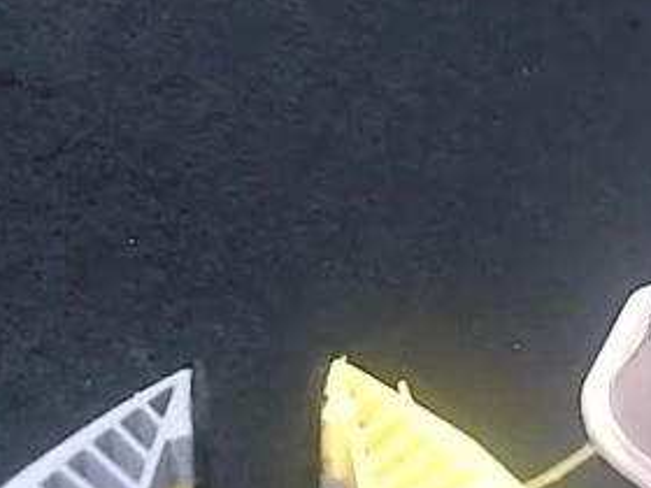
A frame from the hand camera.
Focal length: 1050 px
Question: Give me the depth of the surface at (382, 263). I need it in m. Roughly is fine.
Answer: 0.28 m

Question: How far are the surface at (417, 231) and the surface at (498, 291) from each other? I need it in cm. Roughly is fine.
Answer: 3 cm

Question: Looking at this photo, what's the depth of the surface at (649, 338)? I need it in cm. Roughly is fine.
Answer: 26 cm

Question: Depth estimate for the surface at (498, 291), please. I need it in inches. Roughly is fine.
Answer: 11 in

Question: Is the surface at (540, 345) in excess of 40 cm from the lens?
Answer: No

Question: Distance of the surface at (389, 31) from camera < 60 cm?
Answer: Yes

